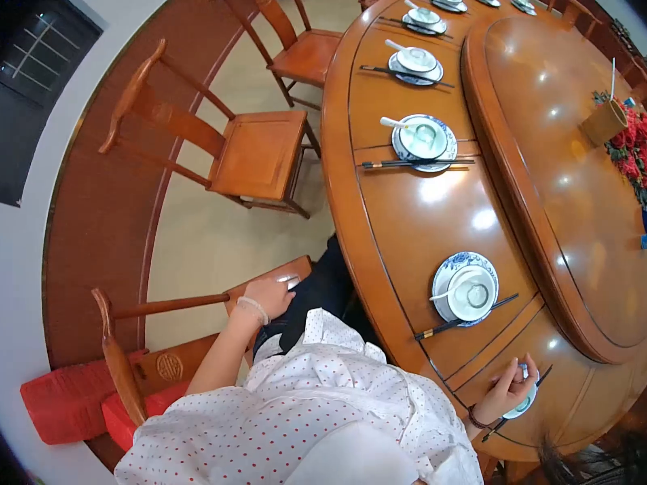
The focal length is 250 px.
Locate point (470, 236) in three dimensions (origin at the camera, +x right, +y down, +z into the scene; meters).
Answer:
(0.586, -0.026, 0.870)

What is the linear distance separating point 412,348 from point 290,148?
874 millimetres

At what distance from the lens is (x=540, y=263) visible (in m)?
0.400

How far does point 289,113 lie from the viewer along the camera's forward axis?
1.041 meters

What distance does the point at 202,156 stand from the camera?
4.754ft

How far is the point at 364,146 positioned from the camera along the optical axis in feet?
1.864

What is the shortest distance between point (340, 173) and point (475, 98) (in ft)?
1.373

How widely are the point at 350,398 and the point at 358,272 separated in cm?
35.8

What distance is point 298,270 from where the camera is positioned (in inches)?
33.98

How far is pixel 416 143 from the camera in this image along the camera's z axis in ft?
1.701

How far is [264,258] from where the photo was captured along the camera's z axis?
1.326 metres

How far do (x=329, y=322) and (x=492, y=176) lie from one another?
1.663 ft

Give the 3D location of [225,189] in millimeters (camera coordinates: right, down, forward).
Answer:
(-441, -240, 1035)

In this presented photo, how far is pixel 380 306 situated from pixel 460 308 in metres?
0.171

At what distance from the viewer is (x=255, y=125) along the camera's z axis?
1054mm

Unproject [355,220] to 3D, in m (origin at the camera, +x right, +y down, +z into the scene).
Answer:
(0.068, -0.048, 0.533)

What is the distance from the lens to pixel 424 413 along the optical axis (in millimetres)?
192
